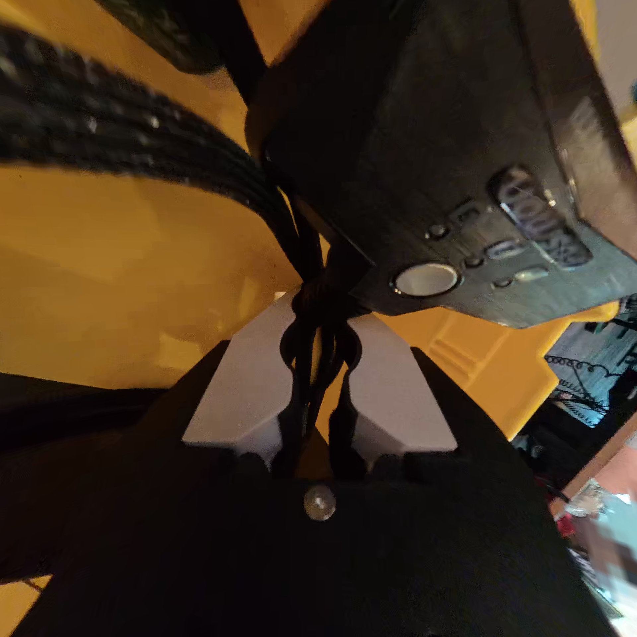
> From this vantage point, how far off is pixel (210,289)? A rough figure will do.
~13 cm
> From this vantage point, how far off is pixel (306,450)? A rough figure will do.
~16 cm
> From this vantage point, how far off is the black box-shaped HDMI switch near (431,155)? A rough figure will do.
~4 cm
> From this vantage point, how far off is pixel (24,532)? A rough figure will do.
~10 cm
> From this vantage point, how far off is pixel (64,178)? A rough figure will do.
~9 cm
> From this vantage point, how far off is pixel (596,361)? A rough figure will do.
~341 cm
